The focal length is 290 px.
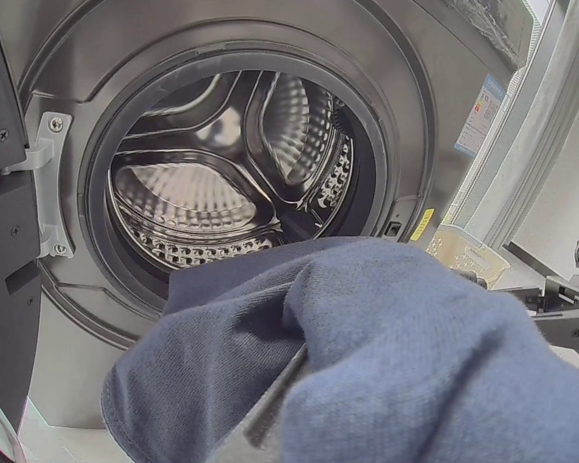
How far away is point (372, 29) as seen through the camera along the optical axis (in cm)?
20.6

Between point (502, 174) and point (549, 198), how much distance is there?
2.431 feet

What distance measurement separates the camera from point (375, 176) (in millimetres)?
307

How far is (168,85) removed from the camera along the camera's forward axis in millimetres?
188

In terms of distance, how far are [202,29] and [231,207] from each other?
1.485 feet

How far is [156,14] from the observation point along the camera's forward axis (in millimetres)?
159

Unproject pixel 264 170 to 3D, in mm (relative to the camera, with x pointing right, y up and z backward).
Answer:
(-53, 125, -579)

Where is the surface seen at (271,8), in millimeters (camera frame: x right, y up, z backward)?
(-21, 169, -179)

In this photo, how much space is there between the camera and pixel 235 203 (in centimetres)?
61.2

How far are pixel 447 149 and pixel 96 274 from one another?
423 millimetres

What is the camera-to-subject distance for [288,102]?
521 mm

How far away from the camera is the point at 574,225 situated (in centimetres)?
151.5

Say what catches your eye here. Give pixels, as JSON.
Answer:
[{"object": "cloth", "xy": [412, 389]}]

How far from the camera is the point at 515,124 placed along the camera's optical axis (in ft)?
4.69

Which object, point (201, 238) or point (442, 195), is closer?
point (442, 195)

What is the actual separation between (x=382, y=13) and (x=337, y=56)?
0.06 metres

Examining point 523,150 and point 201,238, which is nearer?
point 201,238

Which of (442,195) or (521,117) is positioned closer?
(442,195)
